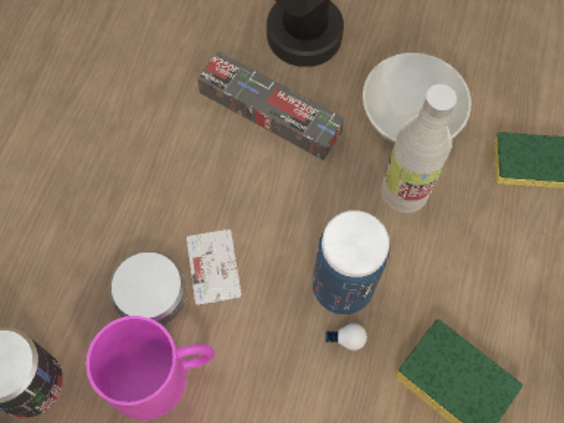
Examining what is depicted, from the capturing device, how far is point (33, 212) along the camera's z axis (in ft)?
3.120

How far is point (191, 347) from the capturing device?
31.42 inches

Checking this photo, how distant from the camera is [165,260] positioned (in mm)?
893

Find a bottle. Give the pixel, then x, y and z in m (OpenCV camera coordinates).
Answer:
(419,153), at (0.146, -0.062, 0.819)

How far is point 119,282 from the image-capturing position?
0.883 meters

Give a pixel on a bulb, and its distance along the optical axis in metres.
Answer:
(348, 337), 0.870 metres

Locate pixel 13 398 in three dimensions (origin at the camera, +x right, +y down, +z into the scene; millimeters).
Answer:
(-258, 180, 766)

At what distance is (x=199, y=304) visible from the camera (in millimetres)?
910

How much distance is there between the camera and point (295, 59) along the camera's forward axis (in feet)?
3.334

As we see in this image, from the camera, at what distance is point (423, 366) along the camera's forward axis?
0.847m

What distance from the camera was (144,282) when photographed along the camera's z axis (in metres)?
0.883

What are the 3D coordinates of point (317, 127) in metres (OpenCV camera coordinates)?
(0.045, -0.105, 0.958)

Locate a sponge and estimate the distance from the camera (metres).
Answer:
[458, 381], 0.842 metres

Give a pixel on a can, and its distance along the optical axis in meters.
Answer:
(147, 287), 0.881 meters
